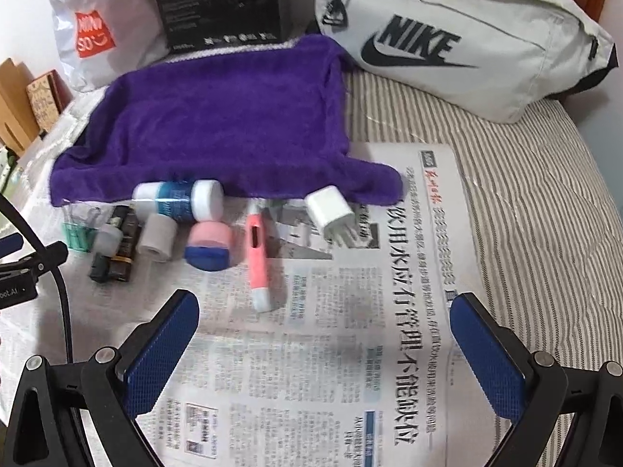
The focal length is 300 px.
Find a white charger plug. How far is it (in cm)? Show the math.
Location: (330, 212)
Opposite edges: (316, 191), (353, 247)
Span in pixels = √((353 − 316)² + (247 − 191)²) = 67 px
True span ≈ 5.2 cm
Depth = focal length × true span / span in pixels = 300 × 5.2 / 67 = 23.3 cm
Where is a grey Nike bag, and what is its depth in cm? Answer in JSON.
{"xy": [454, 30], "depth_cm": 25.9}
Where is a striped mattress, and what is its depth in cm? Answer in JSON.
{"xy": [559, 228], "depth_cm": 23.0}
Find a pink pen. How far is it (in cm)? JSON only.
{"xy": [257, 251], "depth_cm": 21.0}
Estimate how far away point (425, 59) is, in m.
0.297
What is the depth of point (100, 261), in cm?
20.6
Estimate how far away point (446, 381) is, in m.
0.165
